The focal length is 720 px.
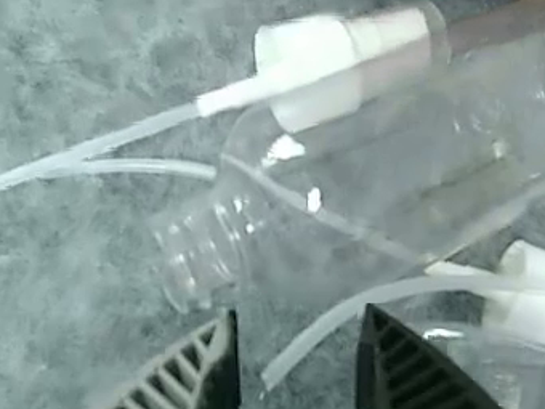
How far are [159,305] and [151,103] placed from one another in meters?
0.048

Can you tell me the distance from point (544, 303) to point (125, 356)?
0.093 m

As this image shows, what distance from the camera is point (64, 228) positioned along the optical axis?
167 mm

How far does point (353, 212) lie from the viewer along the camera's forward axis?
0.160m

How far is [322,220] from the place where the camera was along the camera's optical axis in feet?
0.528

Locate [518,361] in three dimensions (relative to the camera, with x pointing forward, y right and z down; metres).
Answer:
(0.157, 0.055, 0.035)

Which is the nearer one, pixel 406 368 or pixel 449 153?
pixel 406 368

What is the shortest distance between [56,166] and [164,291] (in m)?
0.038

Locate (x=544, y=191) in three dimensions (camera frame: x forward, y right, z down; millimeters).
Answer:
(163, 62, -3)

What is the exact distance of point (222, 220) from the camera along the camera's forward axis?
0.164m

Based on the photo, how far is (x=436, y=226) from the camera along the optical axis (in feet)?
0.526

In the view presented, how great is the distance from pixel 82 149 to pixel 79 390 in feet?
0.179

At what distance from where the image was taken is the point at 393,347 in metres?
0.127

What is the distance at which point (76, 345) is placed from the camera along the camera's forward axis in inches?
6.31

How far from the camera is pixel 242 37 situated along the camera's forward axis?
18.1 centimetres

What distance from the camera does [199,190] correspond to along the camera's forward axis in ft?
0.559

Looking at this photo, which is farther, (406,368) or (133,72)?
(133,72)

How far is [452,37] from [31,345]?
11.9cm

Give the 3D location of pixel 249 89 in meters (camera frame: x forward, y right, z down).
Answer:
(0.174, -0.005, -0.027)

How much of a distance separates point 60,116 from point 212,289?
0.054 meters

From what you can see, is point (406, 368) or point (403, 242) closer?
point (406, 368)
